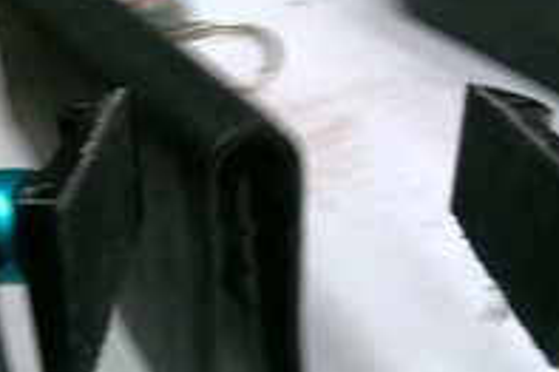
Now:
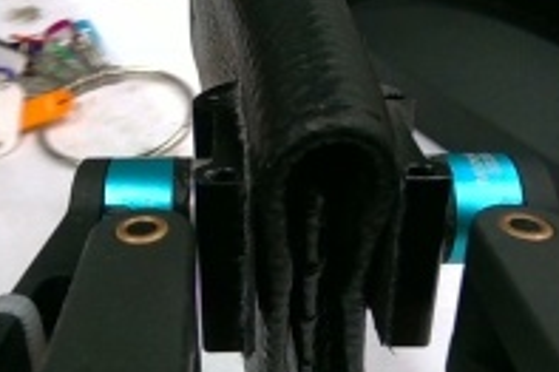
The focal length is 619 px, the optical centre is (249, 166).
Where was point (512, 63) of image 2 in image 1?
out of view
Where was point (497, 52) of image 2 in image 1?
out of view
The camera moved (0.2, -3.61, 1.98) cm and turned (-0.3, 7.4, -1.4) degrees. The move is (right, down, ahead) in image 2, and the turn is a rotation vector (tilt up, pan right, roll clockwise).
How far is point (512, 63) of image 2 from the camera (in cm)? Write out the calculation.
Same point in image 1: out of view, so can't triangulate
Depth by eye ≈ 36.6 cm
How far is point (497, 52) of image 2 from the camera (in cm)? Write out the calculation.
Same point in image 1: out of view, so can't triangulate
Depth by eye ≈ 37.7 cm
